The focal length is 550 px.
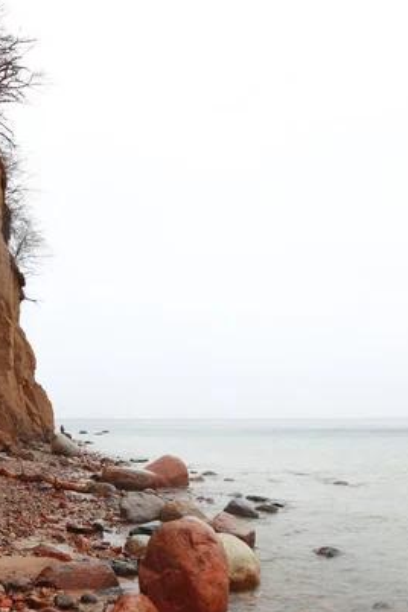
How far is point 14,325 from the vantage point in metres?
15.4

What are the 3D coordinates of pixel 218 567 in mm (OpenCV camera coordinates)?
(134, 2440, 4951)

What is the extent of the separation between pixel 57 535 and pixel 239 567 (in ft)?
8.48

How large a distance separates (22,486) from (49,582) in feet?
16.4

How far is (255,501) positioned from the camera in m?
12.6

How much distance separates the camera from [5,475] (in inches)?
394

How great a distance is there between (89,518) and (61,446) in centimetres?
753

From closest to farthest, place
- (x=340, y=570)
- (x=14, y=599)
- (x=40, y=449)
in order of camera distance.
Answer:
(x=14, y=599)
(x=340, y=570)
(x=40, y=449)

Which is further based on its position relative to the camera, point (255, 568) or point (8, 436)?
point (8, 436)

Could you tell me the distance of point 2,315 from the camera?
14.7 metres

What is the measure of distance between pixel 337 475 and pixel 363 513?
819cm

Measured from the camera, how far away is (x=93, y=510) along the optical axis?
934 cm

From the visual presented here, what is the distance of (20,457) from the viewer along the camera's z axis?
12.8 m

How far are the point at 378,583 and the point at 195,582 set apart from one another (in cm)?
295

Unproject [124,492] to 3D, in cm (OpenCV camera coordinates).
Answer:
(-178, 416, 1190)

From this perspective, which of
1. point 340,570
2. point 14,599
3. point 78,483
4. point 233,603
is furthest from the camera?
point 78,483

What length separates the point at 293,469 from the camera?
71.4ft

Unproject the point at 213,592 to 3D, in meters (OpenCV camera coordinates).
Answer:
(0.09, 2.58, 4.74)

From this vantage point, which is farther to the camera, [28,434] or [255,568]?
[28,434]

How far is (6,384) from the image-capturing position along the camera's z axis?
14131 mm

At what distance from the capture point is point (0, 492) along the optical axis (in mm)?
8548

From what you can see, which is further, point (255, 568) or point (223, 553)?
point (255, 568)

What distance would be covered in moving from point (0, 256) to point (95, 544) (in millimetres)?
10423
